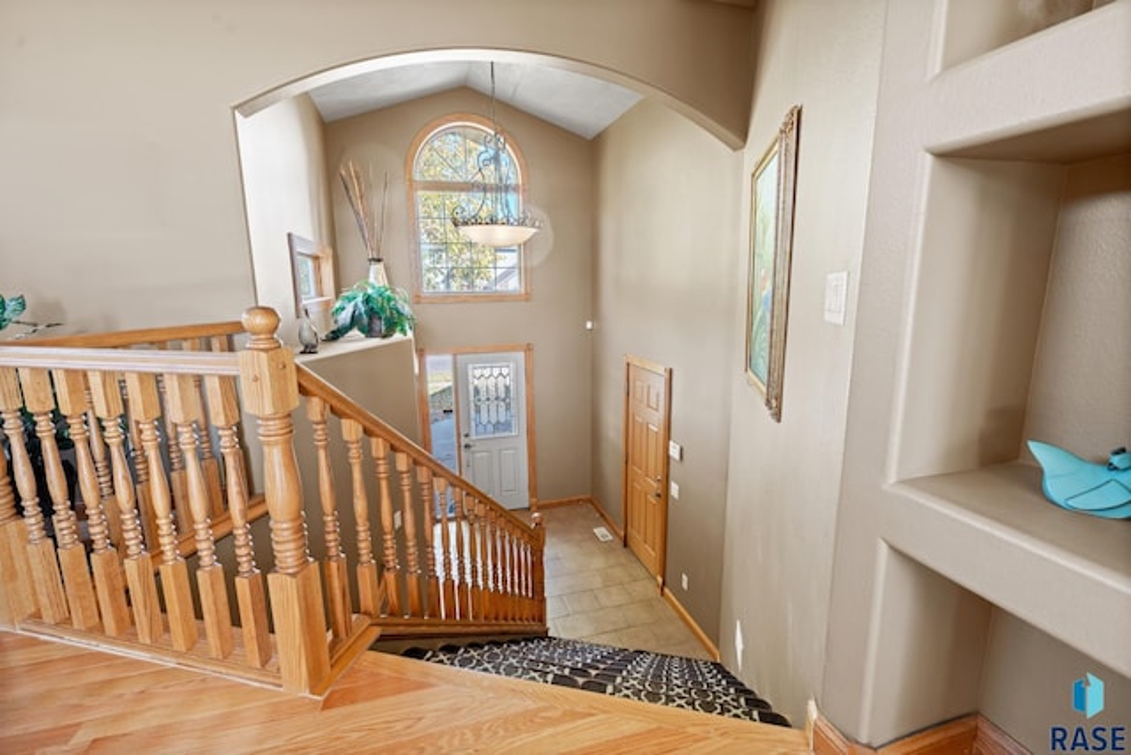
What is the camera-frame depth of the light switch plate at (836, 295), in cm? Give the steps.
Edges: (838, 271), (834, 324)
True size parallel to the image plane: about 15.9 cm
Size in pixels = sqrt((838 - 834)^2 + (324 - 271)^2) = 53 px
Focal length: about 520 px
Depth = focal length * true size / size in pixels = 520 * 15.9 / 53 = 156.0 cm
